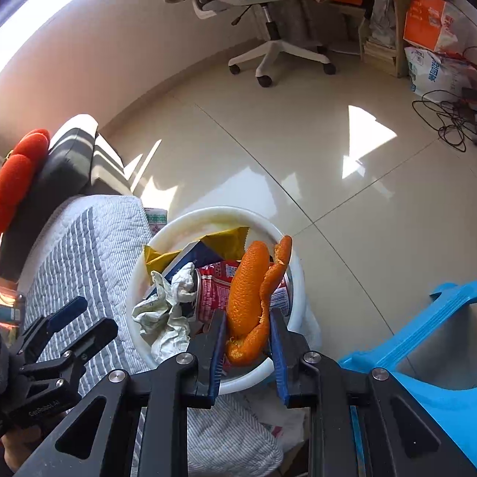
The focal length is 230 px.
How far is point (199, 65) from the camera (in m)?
1.069
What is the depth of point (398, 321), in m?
0.396
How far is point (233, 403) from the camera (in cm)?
24.1
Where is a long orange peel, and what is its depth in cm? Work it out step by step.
Location: (255, 282)
Edge pixels: (229, 291), (270, 303)
Apparent size = sqrt((270 - 229)^2 + (303 - 291)^2) = 43 px
True size ≈ 2.3 cm
Distance from the camera = focal length * true size / apparent size = 230 * 2.3 / 43 = 12.3 cm
